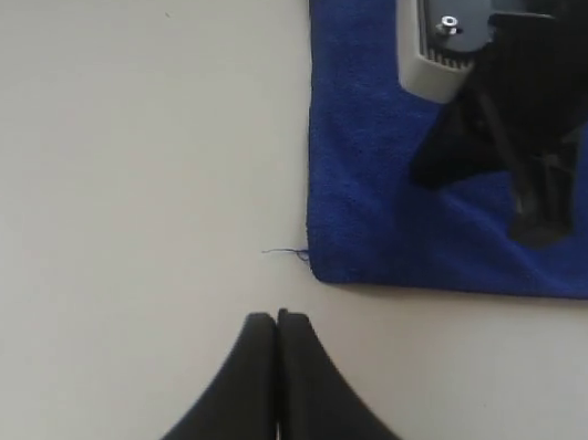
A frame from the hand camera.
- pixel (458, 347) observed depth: 31.1 cm
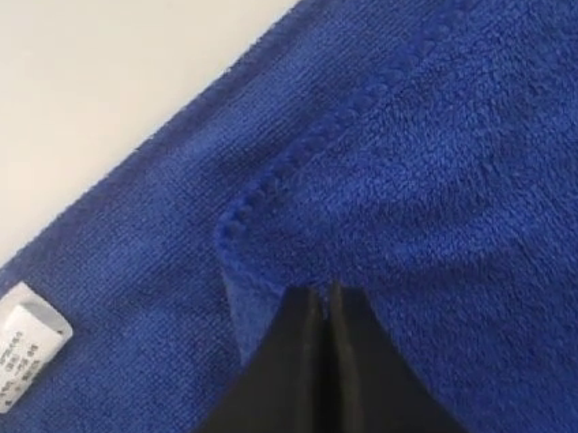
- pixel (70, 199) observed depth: 17.5 cm
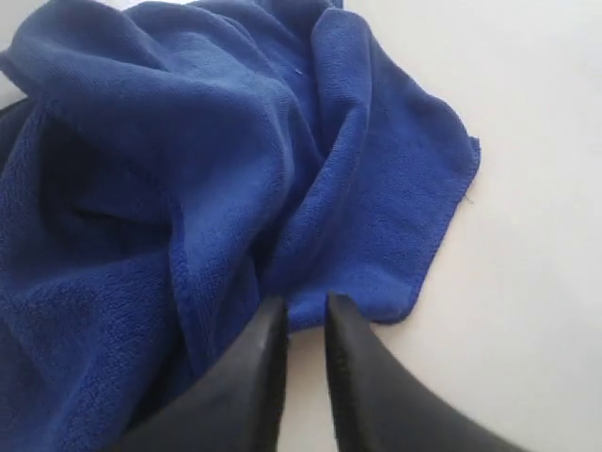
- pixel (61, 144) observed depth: 19.0 cm
